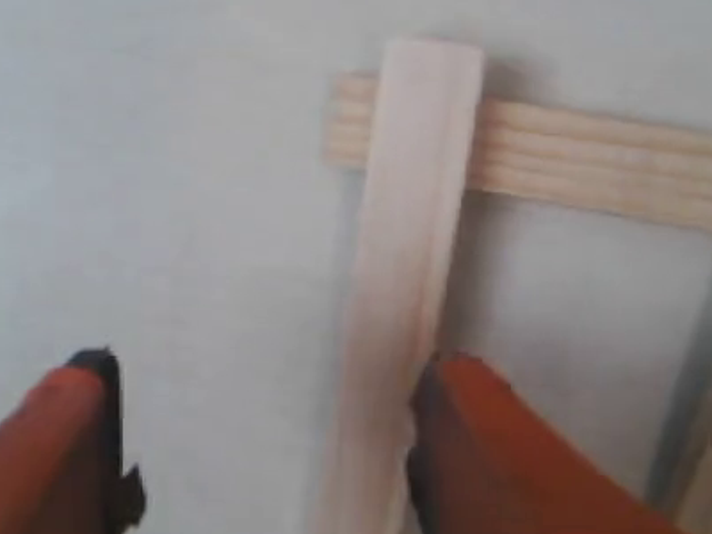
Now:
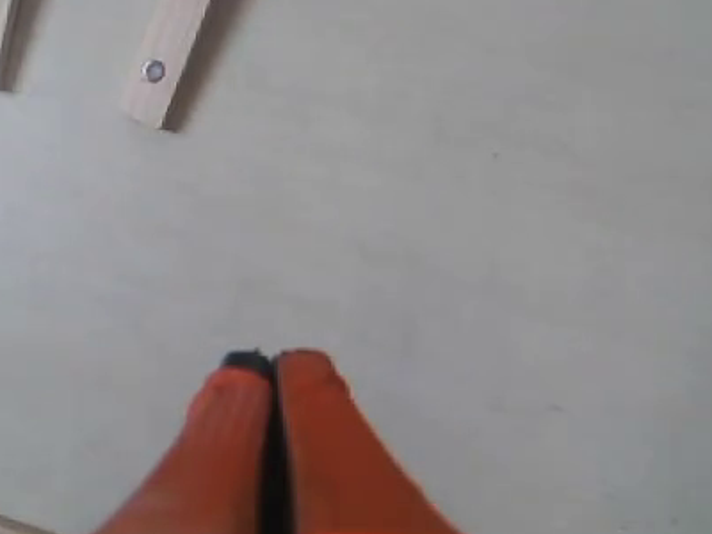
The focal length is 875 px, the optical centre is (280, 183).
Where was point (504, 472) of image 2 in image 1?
out of view
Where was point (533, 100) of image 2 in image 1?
out of view
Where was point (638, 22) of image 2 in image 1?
out of view
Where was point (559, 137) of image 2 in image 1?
out of view
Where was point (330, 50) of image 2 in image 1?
out of view
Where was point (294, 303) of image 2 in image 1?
out of view
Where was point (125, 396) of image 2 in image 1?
out of view
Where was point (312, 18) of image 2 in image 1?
out of view
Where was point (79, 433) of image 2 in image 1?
out of view
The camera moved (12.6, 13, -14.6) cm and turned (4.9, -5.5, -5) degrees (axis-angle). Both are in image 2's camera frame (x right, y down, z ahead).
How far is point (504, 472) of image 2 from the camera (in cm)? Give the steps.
Match in image 1: out of view, so can't triangulate
Depth ≈ 27.2 cm
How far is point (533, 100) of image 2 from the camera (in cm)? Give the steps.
Match in image 1: out of view, so can't triangulate
Depth ≈ 28.0 cm
